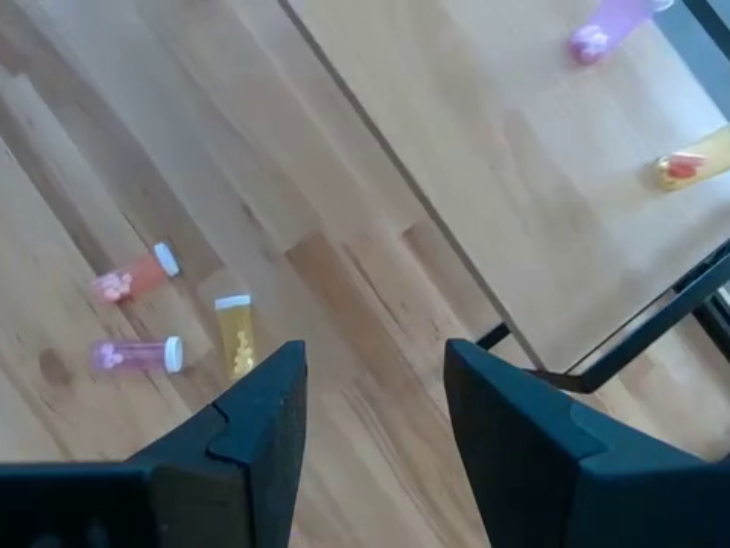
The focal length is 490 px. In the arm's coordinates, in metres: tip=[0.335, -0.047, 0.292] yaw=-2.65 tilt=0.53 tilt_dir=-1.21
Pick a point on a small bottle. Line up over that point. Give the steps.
Small bottle: pixel (136, 279)
Where the gripper would land: (322, 356)
Offset right in the image: about -0.150 m
Offset up in the image: about 0.060 m
Image right, in the arm's axes = (cos(yaw), sin(yaw)) = (cos(-2.65), sin(-2.65)) = (-0.882, -0.472)
Image up, in the arm's axes = (-sin(yaw), cos(yaw)) = (0.472, -0.882)
Move = offset right * image right + offset up * image up = -0.150 * (-0.882, -0.472) + 0.060 * (0.472, -0.882) = (0.161, 0.018) m
Goal = tip + move = (0.335, -0.047) + (0.161, 0.018) = (0.496, -0.029) m
Distance to move = sqrt(0.161^2 + 0.018^2) = 0.162 m
Lined up to begin with (within 0.02 m)? 0.162 >= 0.02, so no
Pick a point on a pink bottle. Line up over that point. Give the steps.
Pink bottle: pixel (598, 37)
Where the gripper would land: (322, 356)
Offset right in the image: about 0.150 m
Offset up in the image: about 0.183 m
Image right, in the arm's axes = (cos(yaw), sin(yaw)) = (cos(-2.65), sin(-2.65)) = (-0.882, -0.472)
Image up, in the arm's axes = (-sin(yaw), cos(yaw)) = (0.472, -0.882)
Move = offset right * image right + offset up * image up = 0.150 * (-0.882, -0.472) + 0.183 * (0.472, -0.882) = (-0.046, -0.232) m
Goal = tip + move = (0.335, -0.047) + (-0.046, -0.232) = (0.289, -0.279) m
Distance to move = sqrt((-0.046)^2 + (-0.232)^2) = 0.237 m
Lined up to begin with (within 0.02 m)? 0.237 >= 0.02, so no
